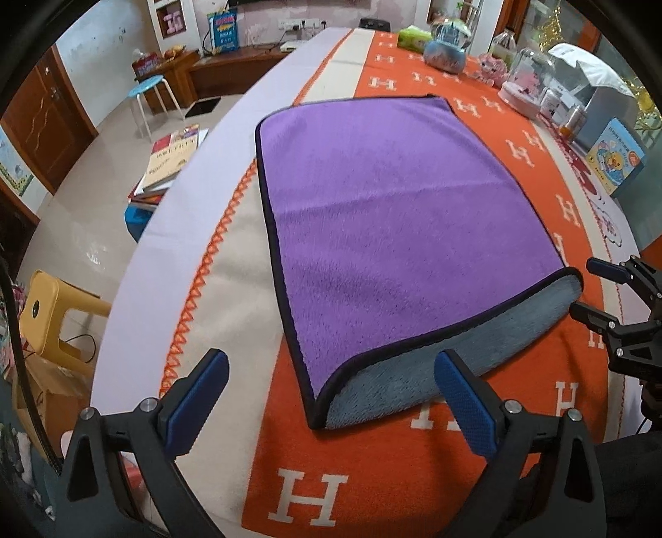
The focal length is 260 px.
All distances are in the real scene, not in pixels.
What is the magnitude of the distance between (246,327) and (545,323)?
0.245 m

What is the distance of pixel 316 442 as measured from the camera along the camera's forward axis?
0.457 feet

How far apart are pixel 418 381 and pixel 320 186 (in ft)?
0.563

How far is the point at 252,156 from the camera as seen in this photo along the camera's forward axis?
0.775 feet

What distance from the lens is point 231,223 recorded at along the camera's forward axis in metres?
0.201

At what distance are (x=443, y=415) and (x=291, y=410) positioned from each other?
0.104m

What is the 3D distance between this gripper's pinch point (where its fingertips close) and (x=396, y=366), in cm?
4.8

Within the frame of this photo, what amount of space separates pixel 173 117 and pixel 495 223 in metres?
2.420

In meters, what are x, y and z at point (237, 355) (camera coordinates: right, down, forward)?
(-0.063, 0.051, 0.160)

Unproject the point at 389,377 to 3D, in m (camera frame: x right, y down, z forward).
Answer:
(0.036, 0.058, 0.143)

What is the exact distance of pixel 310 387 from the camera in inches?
5.66

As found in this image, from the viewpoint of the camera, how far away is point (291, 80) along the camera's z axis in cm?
32.1

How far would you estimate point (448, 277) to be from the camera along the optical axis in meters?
0.182

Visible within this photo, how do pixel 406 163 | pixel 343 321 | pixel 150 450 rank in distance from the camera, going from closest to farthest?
pixel 150 450 < pixel 343 321 < pixel 406 163

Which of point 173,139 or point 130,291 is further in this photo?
point 173,139

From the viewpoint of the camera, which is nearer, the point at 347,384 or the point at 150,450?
the point at 150,450

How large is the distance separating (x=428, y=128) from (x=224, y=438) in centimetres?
37.5

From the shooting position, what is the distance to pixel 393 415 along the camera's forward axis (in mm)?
147

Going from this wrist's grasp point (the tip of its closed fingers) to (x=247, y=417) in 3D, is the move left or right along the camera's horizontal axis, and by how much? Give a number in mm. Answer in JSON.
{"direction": "left", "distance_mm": 53}

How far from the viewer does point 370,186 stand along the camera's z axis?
0.703ft

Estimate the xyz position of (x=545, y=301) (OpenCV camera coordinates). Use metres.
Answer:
(0.192, 0.018, 0.165)

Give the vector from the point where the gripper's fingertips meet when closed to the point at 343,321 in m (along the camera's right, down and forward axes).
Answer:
(0.010, -0.007, 0.036)

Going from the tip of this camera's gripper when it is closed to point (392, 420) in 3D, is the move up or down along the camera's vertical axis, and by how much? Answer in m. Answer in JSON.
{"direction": "down", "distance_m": 0.057}

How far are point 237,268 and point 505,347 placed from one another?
21.3 centimetres

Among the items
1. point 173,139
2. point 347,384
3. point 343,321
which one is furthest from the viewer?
point 173,139

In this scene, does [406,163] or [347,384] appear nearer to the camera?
[347,384]

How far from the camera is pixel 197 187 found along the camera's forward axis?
220 millimetres
